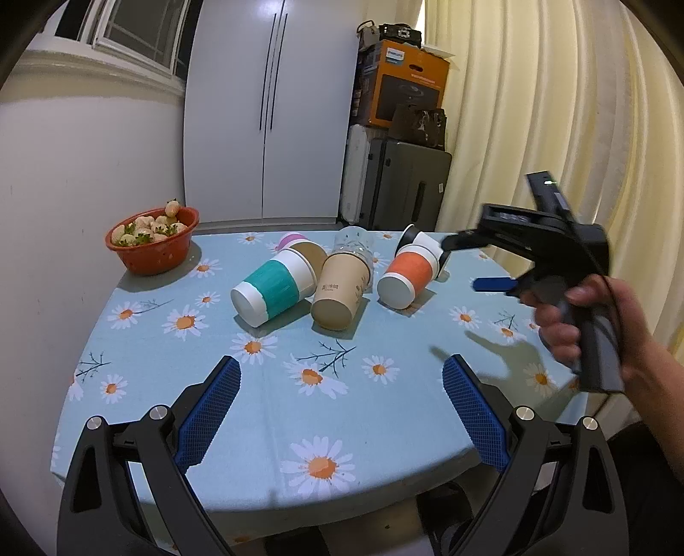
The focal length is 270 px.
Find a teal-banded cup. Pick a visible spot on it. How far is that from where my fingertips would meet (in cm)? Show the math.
Where the fingertips would meet: pixel (343, 355), depth ~ 13.1 cm
Teal-banded cup: pixel (286, 279), depth ~ 30.6 cm
Ahead = object depth - fingertip depth = 30.6 - 13.1 = 17.5 cm
Right of the fingertips ~ -6.7 cm
Down from the fingertips ~ -4.4 cm
Straight-line distance = sqrt(ahead**2 + right**2 + down**2) = sqrt(17.5**2 + (-6.7)**2 + (-4.4)**2) = 19.2 cm
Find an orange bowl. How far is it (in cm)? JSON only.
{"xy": [148, 259], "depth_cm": 32.8}
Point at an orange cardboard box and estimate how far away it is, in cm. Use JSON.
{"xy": [395, 74], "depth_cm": 104.1}
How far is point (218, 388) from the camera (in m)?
0.09
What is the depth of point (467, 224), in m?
1.19
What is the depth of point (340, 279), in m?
0.32
